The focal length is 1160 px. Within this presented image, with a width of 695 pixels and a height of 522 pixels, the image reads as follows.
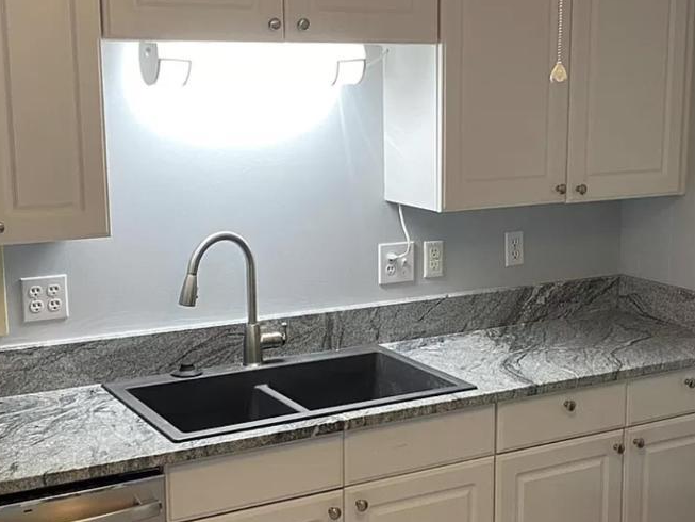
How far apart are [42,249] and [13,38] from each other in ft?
1.83

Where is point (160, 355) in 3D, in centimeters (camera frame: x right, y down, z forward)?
(-46, 24, 295)

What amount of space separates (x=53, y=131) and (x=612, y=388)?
1.50 meters

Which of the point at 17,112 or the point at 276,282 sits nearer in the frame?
the point at 17,112

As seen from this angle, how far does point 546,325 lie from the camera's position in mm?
3476

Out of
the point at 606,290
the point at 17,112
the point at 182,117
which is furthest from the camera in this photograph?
the point at 606,290

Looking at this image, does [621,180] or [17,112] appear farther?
[621,180]

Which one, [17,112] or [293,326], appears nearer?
[17,112]

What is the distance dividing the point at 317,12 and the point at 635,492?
1.51 meters

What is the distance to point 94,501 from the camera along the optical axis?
92.1 inches

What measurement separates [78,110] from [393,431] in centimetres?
99

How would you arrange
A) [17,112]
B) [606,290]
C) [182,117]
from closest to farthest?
1. [17,112]
2. [182,117]
3. [606,290]

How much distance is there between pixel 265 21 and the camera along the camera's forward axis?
265 centimetres

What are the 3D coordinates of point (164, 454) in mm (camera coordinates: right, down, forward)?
(-369, 393, 2396)

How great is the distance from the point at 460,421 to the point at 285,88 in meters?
0.98

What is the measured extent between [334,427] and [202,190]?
29.8 inches

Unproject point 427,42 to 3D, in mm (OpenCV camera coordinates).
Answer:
(199, -540, 2874)

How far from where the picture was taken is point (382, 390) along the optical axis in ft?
10.3

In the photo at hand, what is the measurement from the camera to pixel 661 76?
3238mm

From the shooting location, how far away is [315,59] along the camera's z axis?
2.99 metres

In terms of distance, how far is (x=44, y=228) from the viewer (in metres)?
2.54

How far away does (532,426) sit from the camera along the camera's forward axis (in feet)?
9.40

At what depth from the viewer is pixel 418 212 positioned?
330 centimetres
